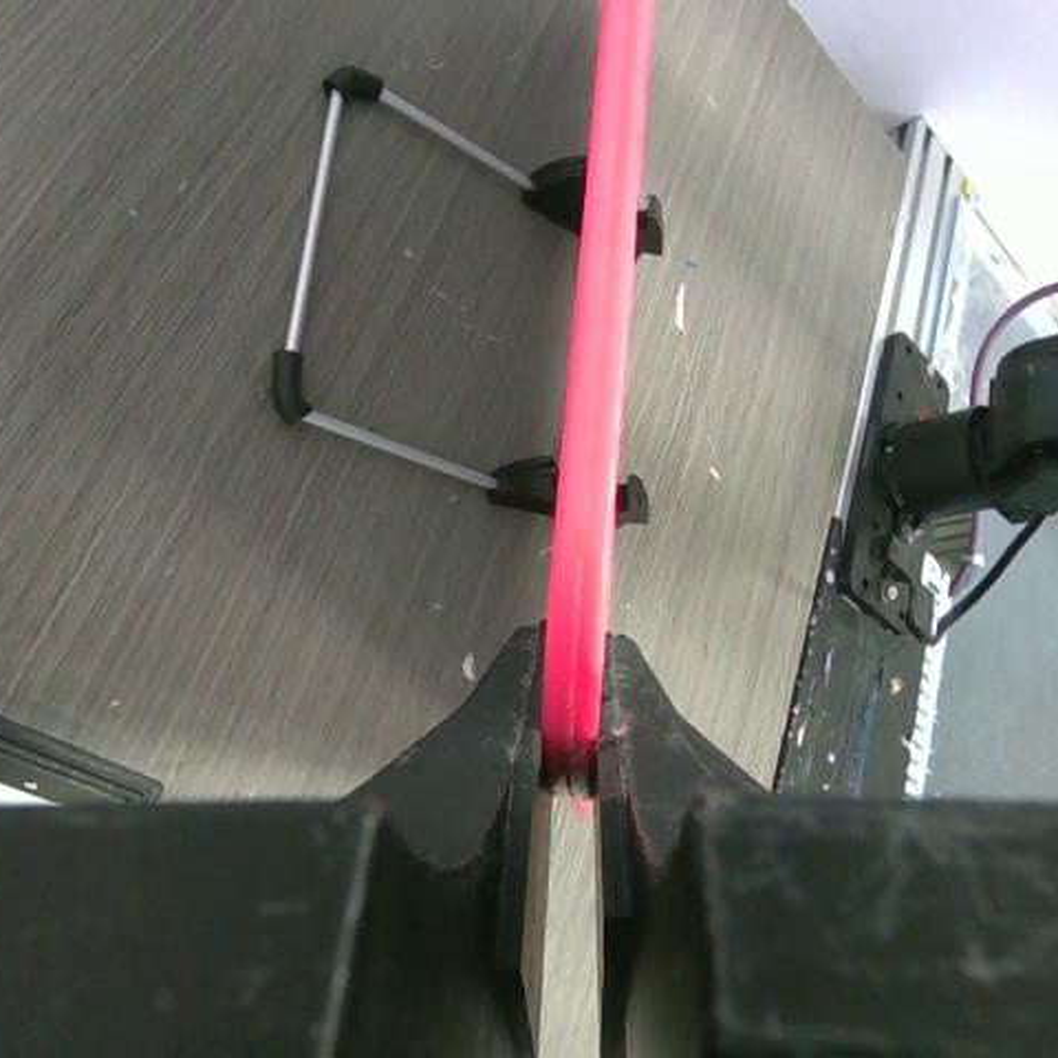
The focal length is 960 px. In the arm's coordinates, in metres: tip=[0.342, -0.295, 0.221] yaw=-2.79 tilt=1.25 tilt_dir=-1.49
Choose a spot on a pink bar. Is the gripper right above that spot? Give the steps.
Pink bar: pixel (594, 578)
Spot straight below the gripper: (171, 728)
Offset right in the picture ~ -0.028 m (measured in the arm's xy plane; from this camera angle, the point appears right of the landing spot)
Offset up in the picture ~ 0.000 m
Picture right, in the arm's axes = (cos(yaw), sin(yaw)) = (cos(-2.79), sin(-2.79)) = (-0.939, -0.344)
Picture up, in the arm's axes = (-sin(yaw), cos(yaw)) = (0.344, -0.939)
Move = offset right * picture right + offset up * picture up = -0.028 * (-0.939, -0.344) + 0.000 * (0.344, -0.939) = (0.026, 0.010) m
Goal = tip + move = (0.342, -0.295) + (0.026, 0.010) = (0.368, -0.285) m
Distance to move = sqrt(0.026**2 + 0.010**2) = 0.028 m
Lined up (within 0.02 m)? 0.028 >= 0.02, so no
